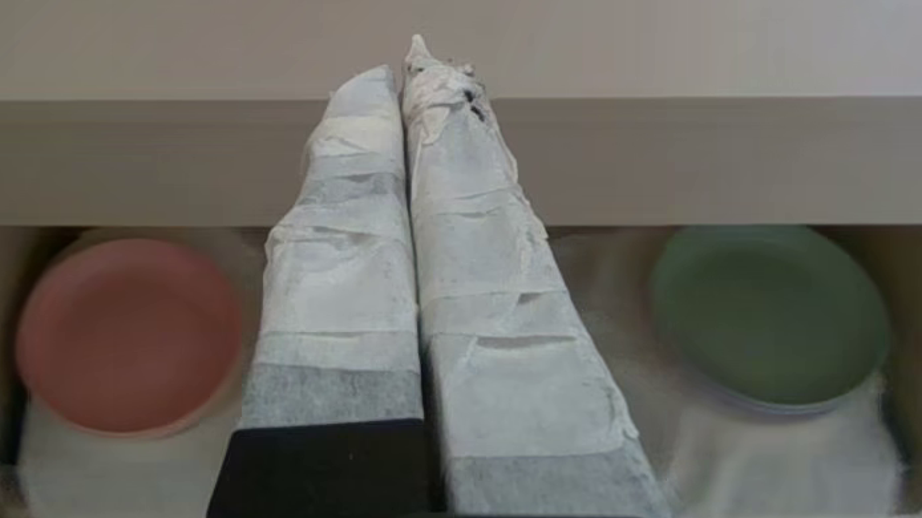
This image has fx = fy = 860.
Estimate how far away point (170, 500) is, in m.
0.716
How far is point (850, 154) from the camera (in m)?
0.402
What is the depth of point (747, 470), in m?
0.705
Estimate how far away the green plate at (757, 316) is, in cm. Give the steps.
Actual span ≈ 19.8 cm
Edge pixels: (651, 316), (889, 316)
Span in pixels = 889 − 651 = 238 px
Distance from the camera = focal length × actual span ÷ span in pixels = 860 × 19.8 ÷ 238 = 71.5 cm
